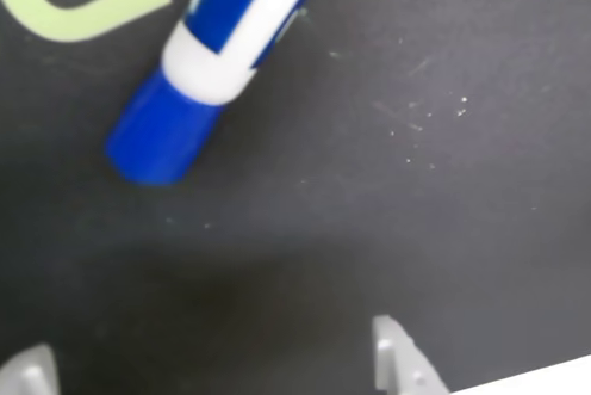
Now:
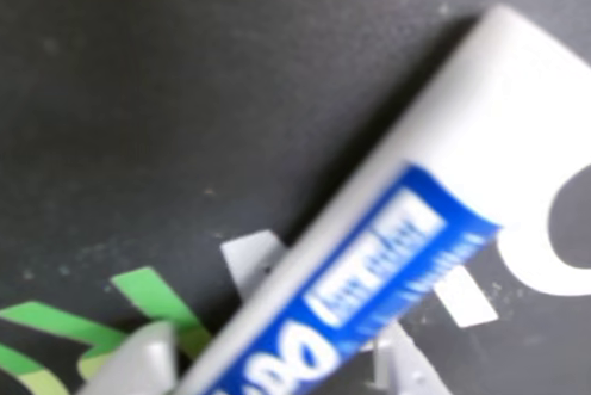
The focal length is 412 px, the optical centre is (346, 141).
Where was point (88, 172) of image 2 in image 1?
out of view
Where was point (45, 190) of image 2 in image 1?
out of view
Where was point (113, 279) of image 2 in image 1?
out of view
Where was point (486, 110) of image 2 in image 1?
out of view
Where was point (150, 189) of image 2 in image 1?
out of view
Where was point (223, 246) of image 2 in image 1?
out of view
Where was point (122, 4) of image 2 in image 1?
out of view
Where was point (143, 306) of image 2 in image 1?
out of view
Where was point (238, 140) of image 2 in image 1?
out of view
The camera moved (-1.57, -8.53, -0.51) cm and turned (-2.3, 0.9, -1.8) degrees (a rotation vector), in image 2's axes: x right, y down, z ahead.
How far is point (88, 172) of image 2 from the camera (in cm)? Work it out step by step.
In image 1: out of view, so can't triangulate
Depth ≈ 5.9 cm
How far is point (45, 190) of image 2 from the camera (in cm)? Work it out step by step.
In image 1: out of view, so can't triangulate
Depth ≈ 6.0 cm
